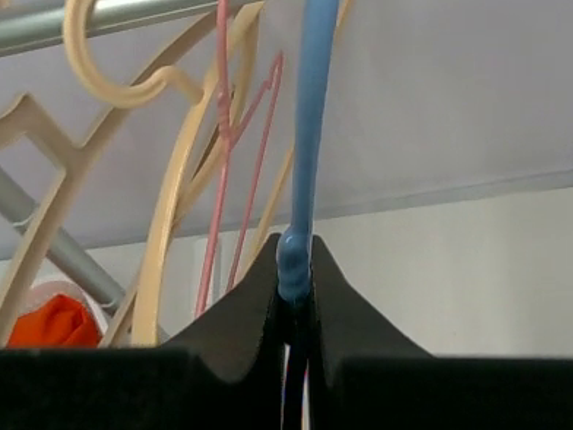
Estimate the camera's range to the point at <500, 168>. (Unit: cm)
About 68.9 cm.

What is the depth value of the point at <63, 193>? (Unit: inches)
About 12.8 in.

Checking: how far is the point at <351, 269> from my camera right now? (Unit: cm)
About 70.2 cm.

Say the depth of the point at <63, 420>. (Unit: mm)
About 33 mm.

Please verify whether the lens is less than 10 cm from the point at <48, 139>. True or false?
False.

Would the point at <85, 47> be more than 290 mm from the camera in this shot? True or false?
False.

